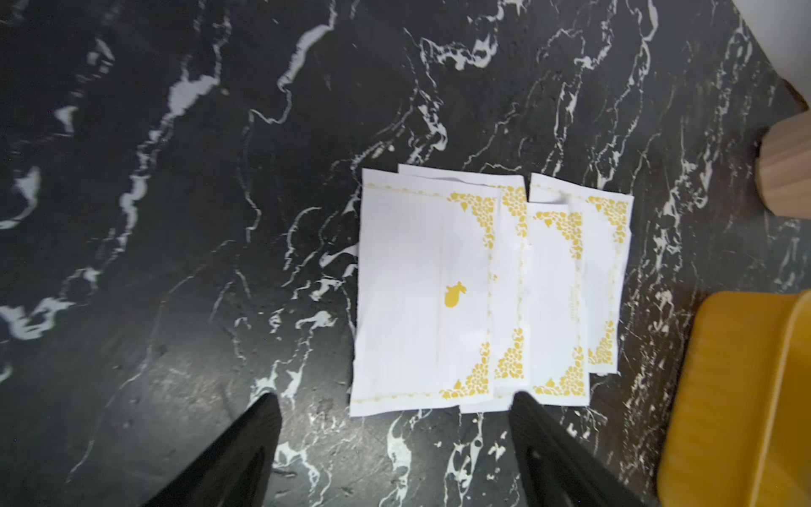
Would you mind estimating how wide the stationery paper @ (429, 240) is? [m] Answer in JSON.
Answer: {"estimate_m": 0.093}
